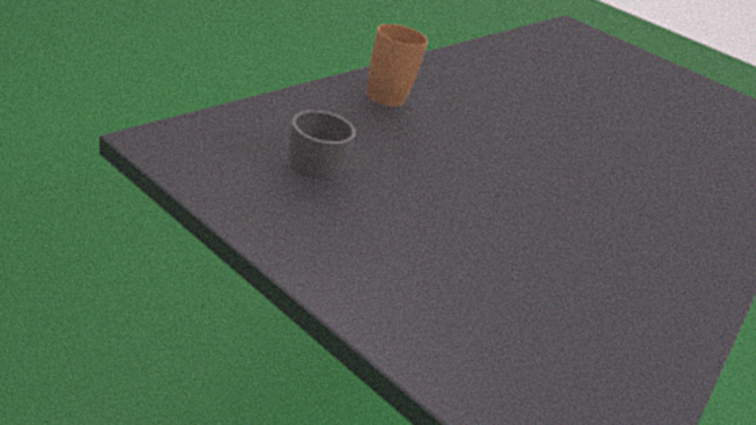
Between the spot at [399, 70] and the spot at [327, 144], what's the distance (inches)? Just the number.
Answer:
10.4
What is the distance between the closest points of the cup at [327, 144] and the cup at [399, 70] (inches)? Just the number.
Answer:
7.4
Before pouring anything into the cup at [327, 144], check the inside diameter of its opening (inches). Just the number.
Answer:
2.8
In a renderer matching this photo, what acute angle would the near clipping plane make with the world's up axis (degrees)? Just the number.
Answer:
35
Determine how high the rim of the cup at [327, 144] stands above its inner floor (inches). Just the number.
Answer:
2.1
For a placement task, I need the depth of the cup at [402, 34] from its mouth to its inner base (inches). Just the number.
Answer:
4.2
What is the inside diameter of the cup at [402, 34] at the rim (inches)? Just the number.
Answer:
3.0
